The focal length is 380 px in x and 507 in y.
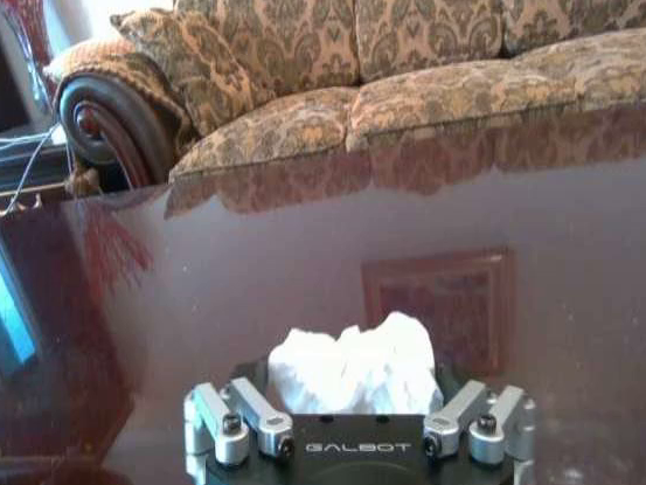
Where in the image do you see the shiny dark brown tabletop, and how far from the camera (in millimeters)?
[602,264], 305 millimeters

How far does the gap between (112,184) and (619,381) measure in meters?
1.372

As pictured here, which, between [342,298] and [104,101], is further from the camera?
[104,101]

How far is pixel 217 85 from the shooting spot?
1.287 meters

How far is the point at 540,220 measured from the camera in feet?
1.234

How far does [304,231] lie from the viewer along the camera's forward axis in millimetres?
455

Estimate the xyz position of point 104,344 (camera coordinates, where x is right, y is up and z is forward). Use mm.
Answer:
(-204, -71, 353)

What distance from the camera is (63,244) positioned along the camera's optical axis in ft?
1.882

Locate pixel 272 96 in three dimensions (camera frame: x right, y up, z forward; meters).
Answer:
(-0.205, 0.447, 1.552)

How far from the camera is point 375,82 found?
1.462 meters

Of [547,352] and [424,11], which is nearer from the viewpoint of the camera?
[547,352]

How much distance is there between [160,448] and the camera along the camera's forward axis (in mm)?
247

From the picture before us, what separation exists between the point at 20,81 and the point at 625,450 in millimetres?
2851

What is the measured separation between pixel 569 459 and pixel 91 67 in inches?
52.21

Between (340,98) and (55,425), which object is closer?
(55,425)

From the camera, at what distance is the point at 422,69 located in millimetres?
1501

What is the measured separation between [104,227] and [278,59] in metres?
1.127

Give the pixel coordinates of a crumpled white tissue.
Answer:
(352, 364)

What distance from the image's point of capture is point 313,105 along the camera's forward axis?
125.2 cm
